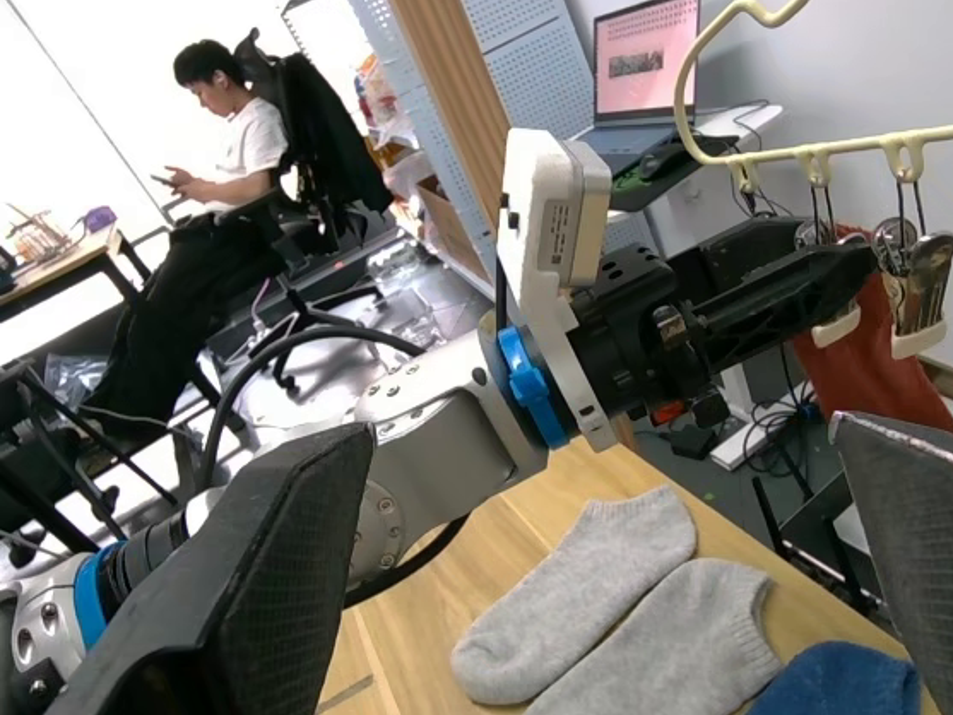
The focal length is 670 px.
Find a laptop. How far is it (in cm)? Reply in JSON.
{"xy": [644, 40], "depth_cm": 135.0}
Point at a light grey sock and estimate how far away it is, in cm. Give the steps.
Pixel: (625, 544)
Opposite edges: (467, 690), (674, 496)
Apparent size = √((674 − 467)² + (690 − 496)²) = 284 px
True size ≈ 18.4 cm
Depth = focal length × true size ÷ apparent size = 670 × 18.4 ÷ 284 = 43.4 cm
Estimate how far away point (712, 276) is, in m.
0.256
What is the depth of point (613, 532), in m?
0.462
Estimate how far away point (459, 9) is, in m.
0.483
